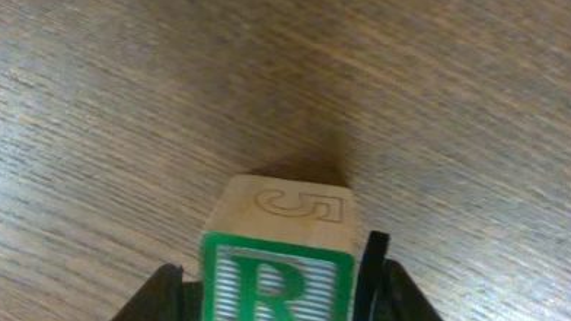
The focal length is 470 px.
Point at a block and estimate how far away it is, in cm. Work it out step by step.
Position in the image: (278, 234)
Edges: (203, 264), (351, 284)
Size in pixels = sqrt((351 - 203)^2 + (284 - 264)^2) = 149 px
Real size: about 2.9 cm
Distance from the camera = focal length * real size / size in pixels = 470 * 2.9 / 149 = 9.1 cm
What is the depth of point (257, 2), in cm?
10.8
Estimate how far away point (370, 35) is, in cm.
10.5
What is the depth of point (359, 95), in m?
0.109
